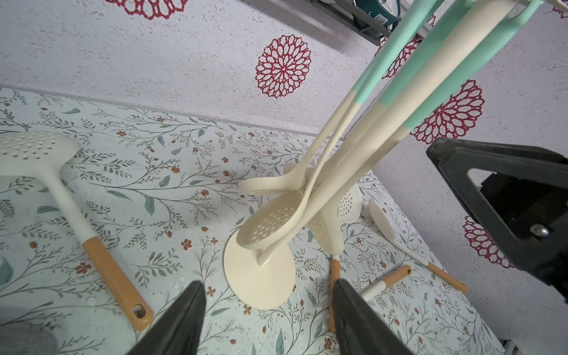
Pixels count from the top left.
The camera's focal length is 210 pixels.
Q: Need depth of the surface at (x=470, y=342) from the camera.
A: 51.1 centimeters
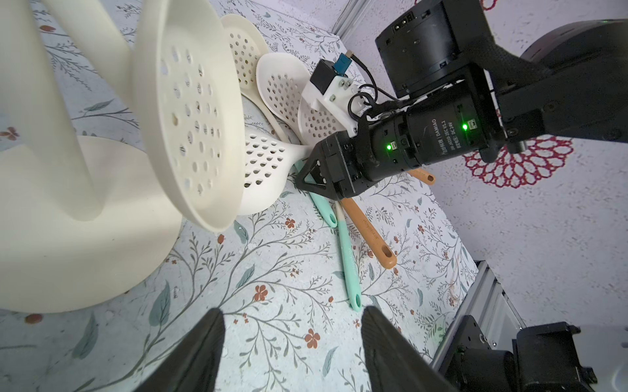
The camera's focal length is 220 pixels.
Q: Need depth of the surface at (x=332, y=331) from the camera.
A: 25.2 centimeters
